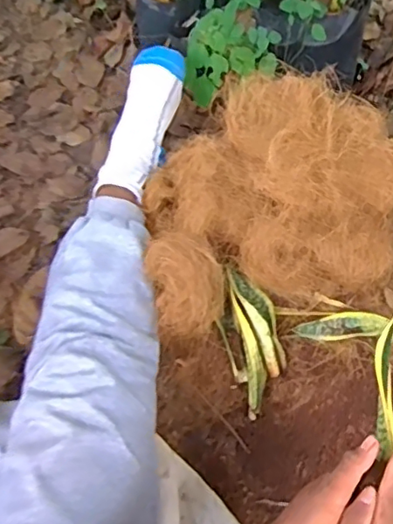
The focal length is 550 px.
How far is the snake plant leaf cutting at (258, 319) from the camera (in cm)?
75.6
